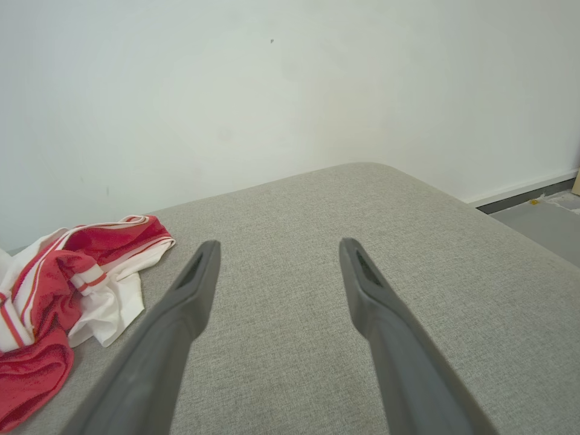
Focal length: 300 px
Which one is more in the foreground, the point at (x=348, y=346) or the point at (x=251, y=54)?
point at (x=348, y=346)

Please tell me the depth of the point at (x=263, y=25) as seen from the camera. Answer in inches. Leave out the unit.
20.8

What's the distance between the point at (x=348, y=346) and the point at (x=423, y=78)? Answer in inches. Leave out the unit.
25.7

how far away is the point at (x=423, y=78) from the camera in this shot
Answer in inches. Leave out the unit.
25.7

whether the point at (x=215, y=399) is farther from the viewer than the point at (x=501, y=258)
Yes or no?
No.

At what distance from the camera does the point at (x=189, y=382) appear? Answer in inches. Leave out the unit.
7.8

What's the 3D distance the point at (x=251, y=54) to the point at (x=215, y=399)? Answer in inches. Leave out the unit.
21.7

